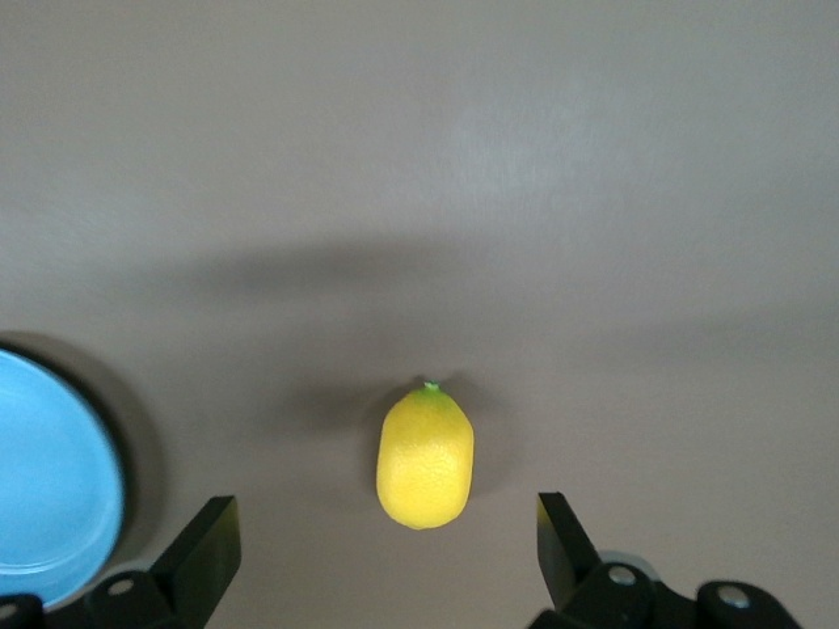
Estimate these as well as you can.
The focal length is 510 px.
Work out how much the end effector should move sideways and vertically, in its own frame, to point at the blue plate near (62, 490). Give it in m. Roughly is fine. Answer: The gripper should go 0.24 m to the left and 0.08 m down.
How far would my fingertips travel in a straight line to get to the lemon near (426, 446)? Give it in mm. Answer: 132 mm in a straight line.
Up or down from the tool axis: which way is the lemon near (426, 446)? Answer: To aim directly at the lemon near (426, 446), the end effector must shift, in its own frame, down.
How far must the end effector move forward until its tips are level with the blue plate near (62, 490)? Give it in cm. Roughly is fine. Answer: I'd say 18 cm.
